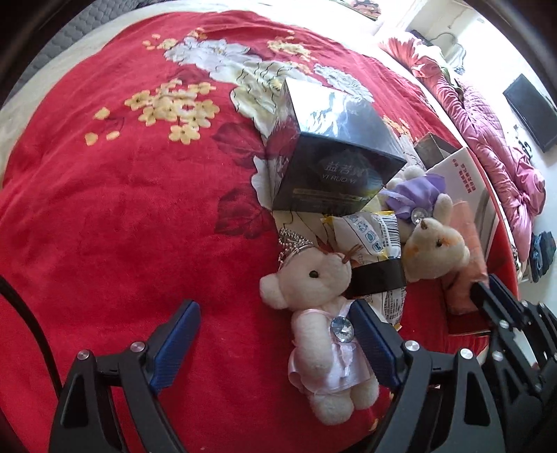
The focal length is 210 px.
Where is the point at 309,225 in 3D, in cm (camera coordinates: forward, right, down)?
(15.1, 2.4, -1.3)

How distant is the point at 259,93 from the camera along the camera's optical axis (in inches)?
7.23

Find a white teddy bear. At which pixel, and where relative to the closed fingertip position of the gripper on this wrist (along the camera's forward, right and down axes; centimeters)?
(322, 335), offset (-3.8, 2.2, 0.8)

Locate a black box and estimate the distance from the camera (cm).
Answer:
(334, 157), 10.8 cm

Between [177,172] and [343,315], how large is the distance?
0.437ft

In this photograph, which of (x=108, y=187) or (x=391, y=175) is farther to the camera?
(x=391, y=175)

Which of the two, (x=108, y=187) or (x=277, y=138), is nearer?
(x=108, y=187)

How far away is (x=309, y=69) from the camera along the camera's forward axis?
24.4cm

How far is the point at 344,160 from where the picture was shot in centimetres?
11.1

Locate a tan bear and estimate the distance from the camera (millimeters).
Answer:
(435,251), 133 millimeters

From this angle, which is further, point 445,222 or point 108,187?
point 445,222

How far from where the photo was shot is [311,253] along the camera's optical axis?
0.111 m

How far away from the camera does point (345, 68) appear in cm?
29.5

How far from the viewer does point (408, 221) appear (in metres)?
0.159

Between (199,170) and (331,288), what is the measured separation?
111 millimetres

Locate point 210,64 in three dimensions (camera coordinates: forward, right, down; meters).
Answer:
(0.189, -0.083, -0.225)

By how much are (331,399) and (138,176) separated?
0.560 feet

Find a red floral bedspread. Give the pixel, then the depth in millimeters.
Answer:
[122,209], 103 millimeters

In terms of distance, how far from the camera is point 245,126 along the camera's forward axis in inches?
6.49

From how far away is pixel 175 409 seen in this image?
3.06 inches

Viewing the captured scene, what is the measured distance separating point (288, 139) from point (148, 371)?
0.423ft

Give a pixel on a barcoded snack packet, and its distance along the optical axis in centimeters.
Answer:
(373, 233), 12.6 centimeters
